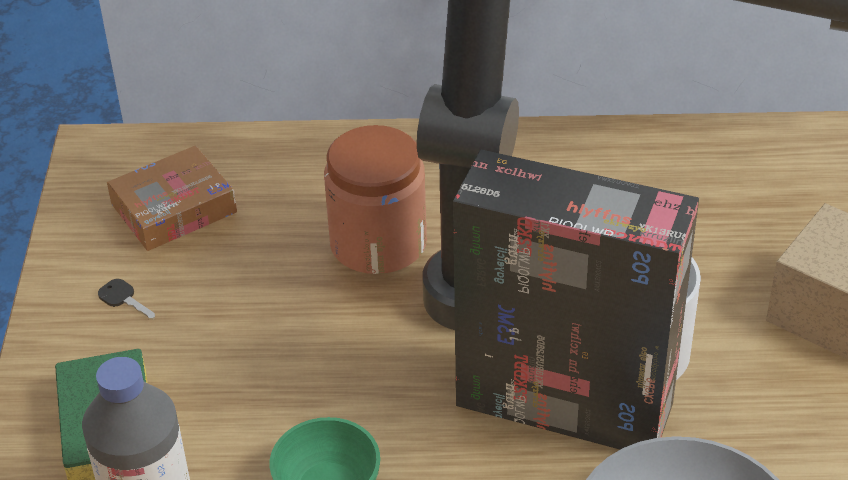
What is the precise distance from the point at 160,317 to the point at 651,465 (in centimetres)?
42.8

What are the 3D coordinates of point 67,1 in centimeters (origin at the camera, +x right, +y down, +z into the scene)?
(-59.7, -39.9, 270.3)

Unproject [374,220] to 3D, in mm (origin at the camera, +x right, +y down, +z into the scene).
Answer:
(-40, -16, 1318)

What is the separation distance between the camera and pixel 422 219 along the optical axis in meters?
1.35

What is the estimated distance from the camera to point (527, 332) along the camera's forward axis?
1.17 metres

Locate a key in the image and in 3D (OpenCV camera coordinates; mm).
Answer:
(122,296), at (-252, 47, 1352)

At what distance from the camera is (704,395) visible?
126.3 cm

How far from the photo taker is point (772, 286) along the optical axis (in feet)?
4.23

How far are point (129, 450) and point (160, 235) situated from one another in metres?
0.33

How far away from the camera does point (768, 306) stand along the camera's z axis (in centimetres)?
130.6

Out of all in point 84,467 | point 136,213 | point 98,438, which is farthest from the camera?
point 136,213

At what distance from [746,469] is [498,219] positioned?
0.26 m

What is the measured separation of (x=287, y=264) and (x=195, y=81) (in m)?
0.52

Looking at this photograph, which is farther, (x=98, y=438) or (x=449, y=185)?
(x=449, y=185)

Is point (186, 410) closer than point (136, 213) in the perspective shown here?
Yes

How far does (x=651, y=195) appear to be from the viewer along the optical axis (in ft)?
3.64

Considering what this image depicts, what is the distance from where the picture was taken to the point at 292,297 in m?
1.35

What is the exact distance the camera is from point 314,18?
1774mm
